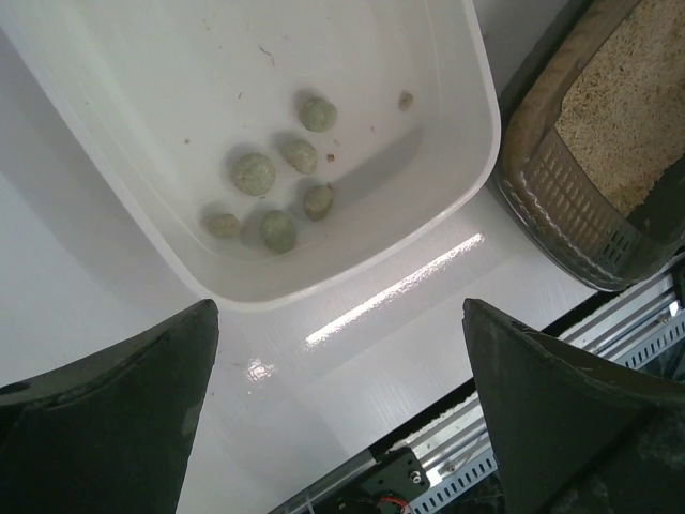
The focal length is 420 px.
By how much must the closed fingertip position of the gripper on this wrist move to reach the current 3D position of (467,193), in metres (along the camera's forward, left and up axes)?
(0.185, -0.100, 0.070)

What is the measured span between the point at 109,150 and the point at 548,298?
0.470 meters

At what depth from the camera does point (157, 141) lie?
331 mm

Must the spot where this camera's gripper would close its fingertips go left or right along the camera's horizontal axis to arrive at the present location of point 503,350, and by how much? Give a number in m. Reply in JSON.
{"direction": "right", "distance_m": 0.045}

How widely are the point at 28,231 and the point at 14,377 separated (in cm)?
12.8

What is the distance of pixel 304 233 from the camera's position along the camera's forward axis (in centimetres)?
38.0

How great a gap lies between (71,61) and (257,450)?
385mm

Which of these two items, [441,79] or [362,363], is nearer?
[441,79]

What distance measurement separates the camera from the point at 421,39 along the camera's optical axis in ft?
1.206

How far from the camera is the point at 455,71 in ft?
1.127

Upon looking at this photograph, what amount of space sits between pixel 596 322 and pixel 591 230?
192mm

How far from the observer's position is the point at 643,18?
1.342ft

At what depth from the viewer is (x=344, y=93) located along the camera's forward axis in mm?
362

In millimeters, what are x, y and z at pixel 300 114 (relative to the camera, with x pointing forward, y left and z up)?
(355, 39, 123)

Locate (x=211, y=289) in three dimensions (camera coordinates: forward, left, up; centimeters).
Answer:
(30.2, 9.8, -2.3)

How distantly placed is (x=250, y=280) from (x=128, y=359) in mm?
254

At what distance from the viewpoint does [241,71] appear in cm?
33.4

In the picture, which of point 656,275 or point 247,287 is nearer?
point 247,287

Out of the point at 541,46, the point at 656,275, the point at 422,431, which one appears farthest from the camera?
the point at 656,275

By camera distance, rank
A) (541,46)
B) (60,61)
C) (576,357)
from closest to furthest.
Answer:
1. (576,357)
2. (60,61)
3. (541,46)

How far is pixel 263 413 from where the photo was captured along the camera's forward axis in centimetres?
42.5

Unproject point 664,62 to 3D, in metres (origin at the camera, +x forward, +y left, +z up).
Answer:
(0.433, -0.334, 0.205)

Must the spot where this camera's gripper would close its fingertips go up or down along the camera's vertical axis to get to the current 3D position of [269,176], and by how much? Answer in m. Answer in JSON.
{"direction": "up", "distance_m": 0.087}

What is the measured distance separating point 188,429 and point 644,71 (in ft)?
1.721

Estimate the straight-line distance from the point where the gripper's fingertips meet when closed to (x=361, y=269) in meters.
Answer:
0.180

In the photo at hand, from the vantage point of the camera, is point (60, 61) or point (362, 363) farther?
point (362, 363)

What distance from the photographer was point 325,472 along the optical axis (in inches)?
18.37
